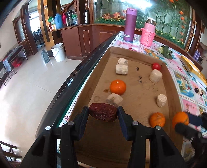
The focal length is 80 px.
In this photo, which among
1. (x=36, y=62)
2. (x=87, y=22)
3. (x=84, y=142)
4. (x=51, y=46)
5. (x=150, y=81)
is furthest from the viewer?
(x=36, y=62)

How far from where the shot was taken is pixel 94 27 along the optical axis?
1.093 m

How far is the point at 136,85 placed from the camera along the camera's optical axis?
18.7 cm

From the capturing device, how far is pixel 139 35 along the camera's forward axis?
49.1 cm

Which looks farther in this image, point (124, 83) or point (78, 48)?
point (78, 48)

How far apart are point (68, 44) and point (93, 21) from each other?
2.132 feet

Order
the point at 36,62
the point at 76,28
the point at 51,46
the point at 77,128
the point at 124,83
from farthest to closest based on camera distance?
the point at 36,62
the point at 51,46
the point at 76,28
the point at 124,83
the point at 77,128

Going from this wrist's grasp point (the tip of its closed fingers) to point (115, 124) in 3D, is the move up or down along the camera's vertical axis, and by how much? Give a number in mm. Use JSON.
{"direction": "down", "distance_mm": 33}

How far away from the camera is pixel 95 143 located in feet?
0.355

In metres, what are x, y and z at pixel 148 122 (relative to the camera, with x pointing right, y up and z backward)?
(0.090, -0.070, -0.129)

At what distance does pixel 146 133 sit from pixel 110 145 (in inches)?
3.01

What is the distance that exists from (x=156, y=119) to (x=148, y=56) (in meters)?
0.210

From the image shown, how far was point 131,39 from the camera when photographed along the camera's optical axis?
393 mm

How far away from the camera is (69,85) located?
193mm

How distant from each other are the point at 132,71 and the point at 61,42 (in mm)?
2033

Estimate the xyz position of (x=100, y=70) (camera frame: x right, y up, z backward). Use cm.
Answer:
(-0.7, 4.1, -19.9)

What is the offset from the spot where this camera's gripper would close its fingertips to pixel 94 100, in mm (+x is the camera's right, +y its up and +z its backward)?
(-18, 7, -31)

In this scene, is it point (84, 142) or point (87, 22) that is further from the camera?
point (87, 22)

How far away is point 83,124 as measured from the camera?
8.6 cm

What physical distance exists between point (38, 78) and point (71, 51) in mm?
934

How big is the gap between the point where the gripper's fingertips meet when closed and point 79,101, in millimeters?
40

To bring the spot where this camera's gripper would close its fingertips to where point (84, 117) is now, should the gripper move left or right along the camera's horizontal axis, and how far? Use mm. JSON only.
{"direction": "left", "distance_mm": 23}

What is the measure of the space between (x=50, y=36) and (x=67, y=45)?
0.657m

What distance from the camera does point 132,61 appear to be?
0.255m

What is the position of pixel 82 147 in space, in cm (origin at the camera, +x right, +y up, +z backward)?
(-3.5, -10.3, -10.2)

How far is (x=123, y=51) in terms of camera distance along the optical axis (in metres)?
0.247

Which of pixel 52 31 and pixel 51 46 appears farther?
pixel 51 46
